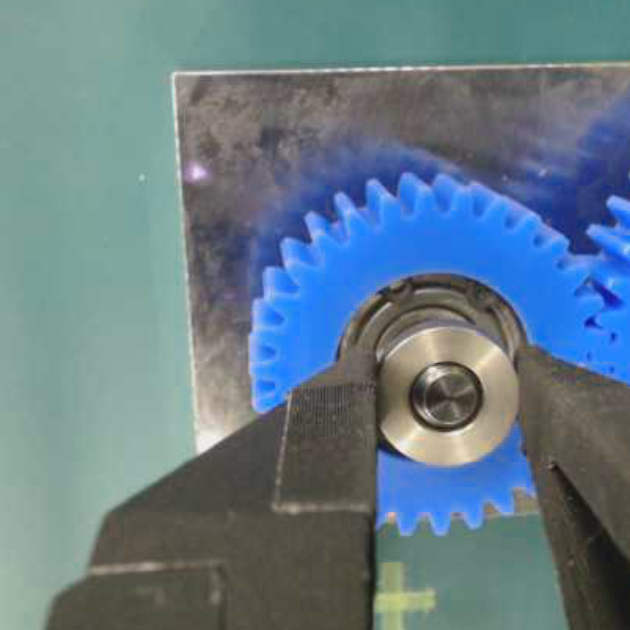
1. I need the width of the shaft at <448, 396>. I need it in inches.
0.5 in
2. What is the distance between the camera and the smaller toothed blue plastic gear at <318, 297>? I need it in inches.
7.0 in
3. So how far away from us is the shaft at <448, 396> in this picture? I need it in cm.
16.5 cm
